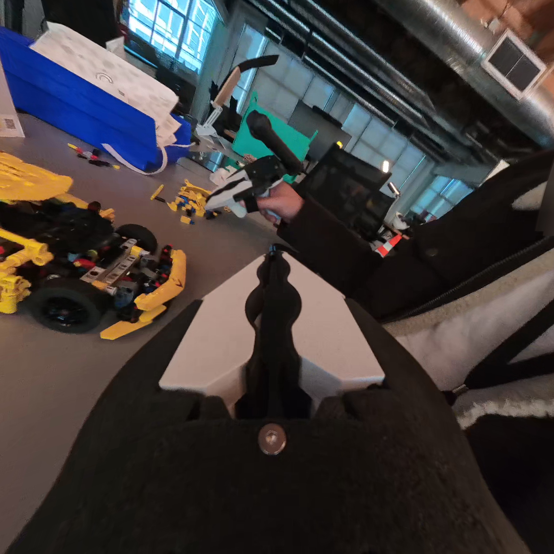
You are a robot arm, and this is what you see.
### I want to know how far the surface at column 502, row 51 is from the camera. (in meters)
2.55 m

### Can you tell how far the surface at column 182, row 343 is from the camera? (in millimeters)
76 mm

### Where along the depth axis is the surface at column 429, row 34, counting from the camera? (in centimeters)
269 cm

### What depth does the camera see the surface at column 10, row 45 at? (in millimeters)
369 mm

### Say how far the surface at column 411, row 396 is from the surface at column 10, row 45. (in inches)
27 in

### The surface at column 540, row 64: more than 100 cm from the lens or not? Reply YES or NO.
YES

